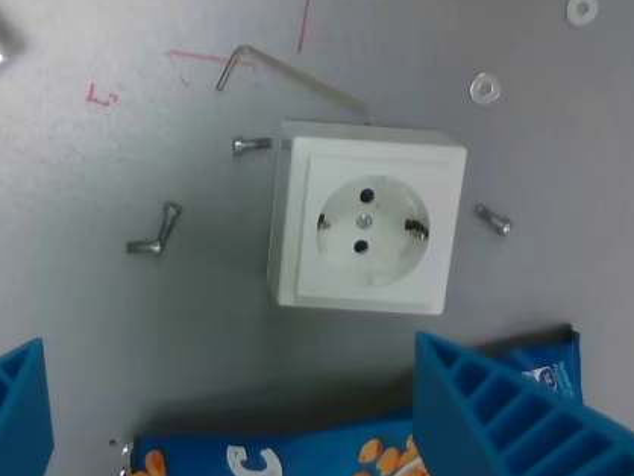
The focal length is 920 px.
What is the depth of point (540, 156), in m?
0.374
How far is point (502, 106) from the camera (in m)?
0.367
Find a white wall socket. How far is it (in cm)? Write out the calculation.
Location: (361, 190)
Opposite edges: (359, 310), (374, 127)
Size in the image = √((374 − 359)² + (310 − 127)²) = 184 px
Physical size ≈ 6.8 cm
Distance = focal length × physical size / size in the image = 920 × 6.8 / 184 = 34.0 cm
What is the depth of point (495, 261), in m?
0.387
